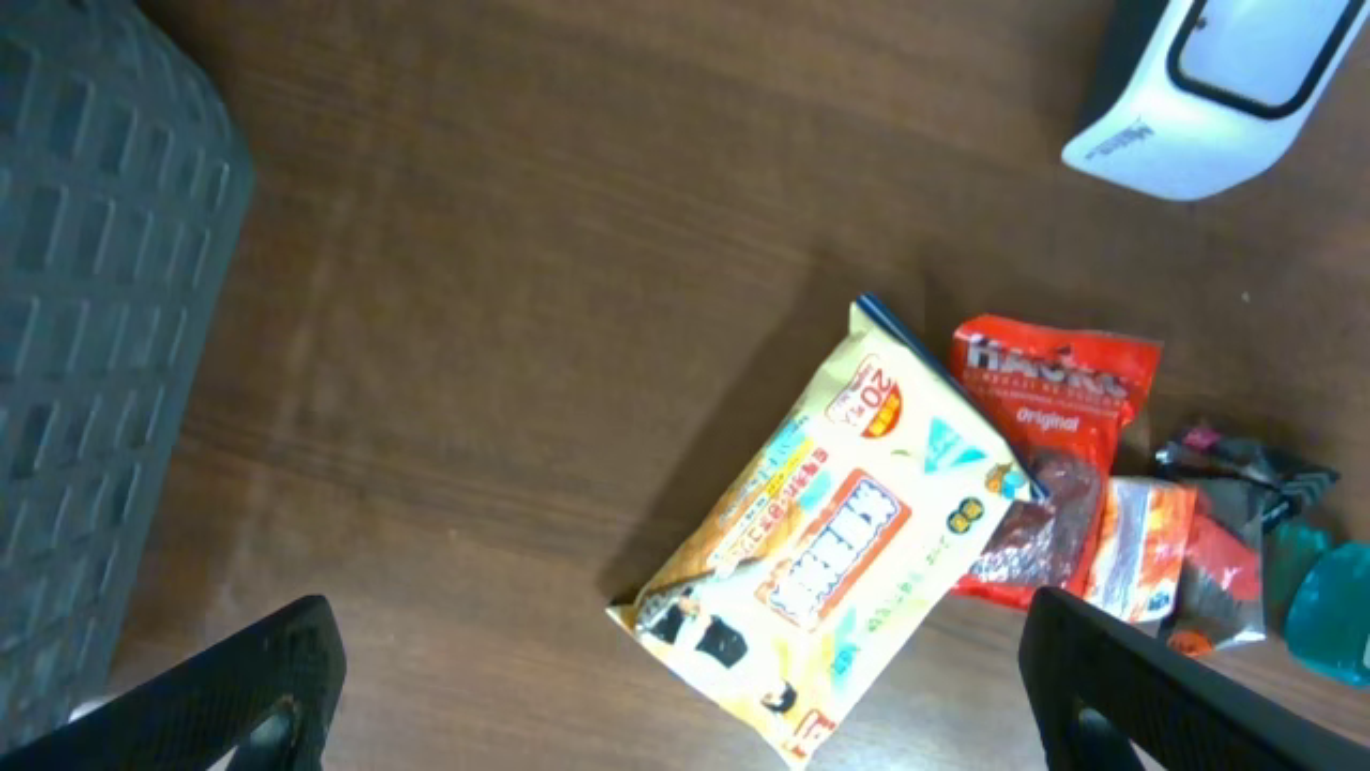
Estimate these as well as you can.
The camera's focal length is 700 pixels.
To blur out the part of the dark grid-walled bin @ 125,163 for privacy, which half of the image should I blur, left or right?
left
For the white scanner to have a smaller x coordinate than the packet @ 848,525, which way must the x-axis increase across the image: right or left?
left
The gripper is over the white scanner and must go to the packet @ 848,525. Which way across the image should it move, left or right?
left
If rows were numbered upward starting from the bottom edge, which of the white scanner or the packet @ 848,525 would be in a higher-numbered row?
the white scanner
